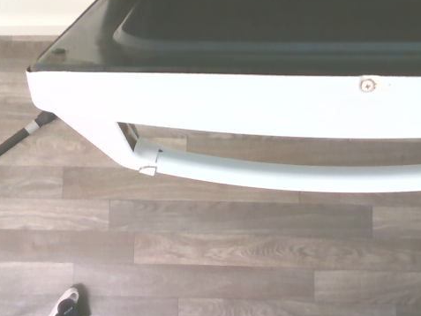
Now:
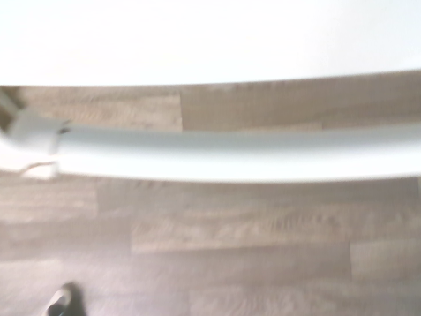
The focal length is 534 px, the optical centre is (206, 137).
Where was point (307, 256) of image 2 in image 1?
[279, 278]
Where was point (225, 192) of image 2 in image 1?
[216, 219]
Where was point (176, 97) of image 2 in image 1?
[184, 140]
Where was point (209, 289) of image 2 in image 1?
[195, 299]
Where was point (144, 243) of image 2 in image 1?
[145, 255]
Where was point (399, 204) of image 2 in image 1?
[356, 241]
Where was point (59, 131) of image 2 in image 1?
[158, 151]
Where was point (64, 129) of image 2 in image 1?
[160, 150]
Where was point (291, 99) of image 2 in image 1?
[277, 148]
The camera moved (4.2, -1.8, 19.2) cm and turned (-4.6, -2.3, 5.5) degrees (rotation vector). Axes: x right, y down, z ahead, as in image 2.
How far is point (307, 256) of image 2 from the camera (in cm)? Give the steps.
Match in image 1: (279, 278)
Lens distortion: small
Corrected for the turn = (279, 278) rotated by (4.6, 2.3, -5.5) degrees = (311, 225)
Parallax in y = 225 − 256 = -31 px
Pixels from centre = 225 − 137 = 88 px
Depth = (focal length × move down − pixels from centre × move ahead) ÷ parallax = (534 × (-1.8) − 88 × 19.2) ÷ (-31) = (-961.2 − 1689.6) ÷ (-31) = -2650.8 ÷ (-31) = 85.5 cm
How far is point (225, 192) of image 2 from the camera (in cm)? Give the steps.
Match in image 1: (216, 219)
Lens distortion: small
Corrected for the turn = (216, 219) rotated by (4.6, 2.3, -5.5) degrees = (243, 173)
Parallax in y = 173 − 192 = -19 px
Pixels from centre = 173 − 137 = 36 px
Depth = (focal length × move down − pixels from centre × move ahead) ÷ parallax = (534 × (-1.8) − 36 × 19.2) ÷ (-19) = (-961.2 − 691.2) ÷ (-19) = -1652.4 ÷ (-19) = 87.0 cm
